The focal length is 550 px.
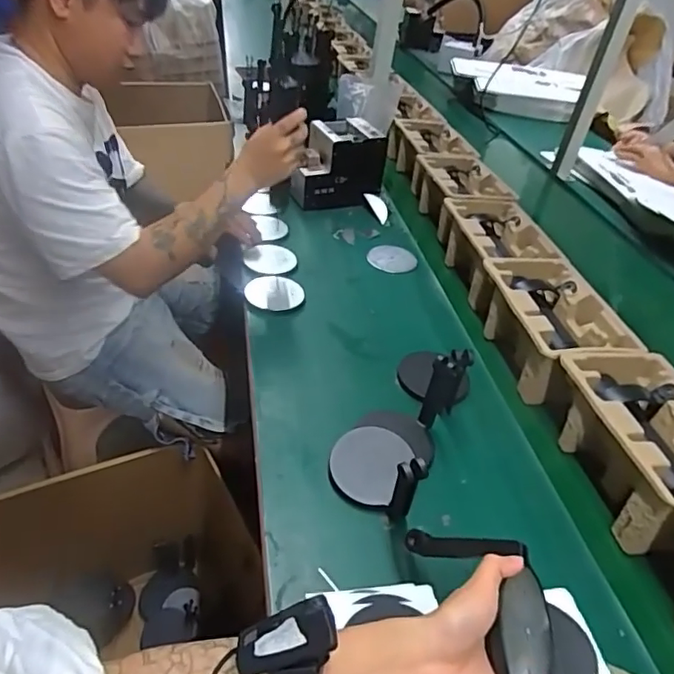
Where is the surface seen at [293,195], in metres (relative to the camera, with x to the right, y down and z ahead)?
(-0.093, -0.300, 1.159)

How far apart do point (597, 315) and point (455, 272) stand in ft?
1.00

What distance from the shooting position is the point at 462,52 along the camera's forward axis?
2.35 meters

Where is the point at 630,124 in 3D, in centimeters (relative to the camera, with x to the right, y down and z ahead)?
(107.5, -78.3, 207.4)

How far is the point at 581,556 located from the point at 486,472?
0.425ft

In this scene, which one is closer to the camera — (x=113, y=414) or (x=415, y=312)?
(x=415, y=312)

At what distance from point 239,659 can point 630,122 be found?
2286 mm

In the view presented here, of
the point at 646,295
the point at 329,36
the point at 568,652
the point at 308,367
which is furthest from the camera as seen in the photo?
the point at 646,295

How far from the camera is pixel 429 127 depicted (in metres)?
1.40

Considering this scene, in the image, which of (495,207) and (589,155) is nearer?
(495,207)

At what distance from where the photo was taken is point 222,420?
1011mm

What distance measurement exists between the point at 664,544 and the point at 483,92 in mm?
1655

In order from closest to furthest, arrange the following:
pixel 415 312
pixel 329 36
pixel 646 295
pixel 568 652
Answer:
pixel 568 652 → pixel 415 312 → pixel 329 36 → pixel 646 295

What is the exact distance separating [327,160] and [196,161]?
0.51 m

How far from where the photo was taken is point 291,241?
41.57 inches

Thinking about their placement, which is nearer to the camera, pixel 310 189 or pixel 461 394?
pixel 461 394

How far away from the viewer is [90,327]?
3.199ft

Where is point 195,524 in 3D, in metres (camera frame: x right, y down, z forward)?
(-0.320, 0.423, 1.234)

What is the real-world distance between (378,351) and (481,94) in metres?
1.44

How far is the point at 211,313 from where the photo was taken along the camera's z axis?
137.0cm

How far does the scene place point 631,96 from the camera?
7.096 ft

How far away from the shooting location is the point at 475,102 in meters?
1.95

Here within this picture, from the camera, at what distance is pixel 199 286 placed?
1311 mm
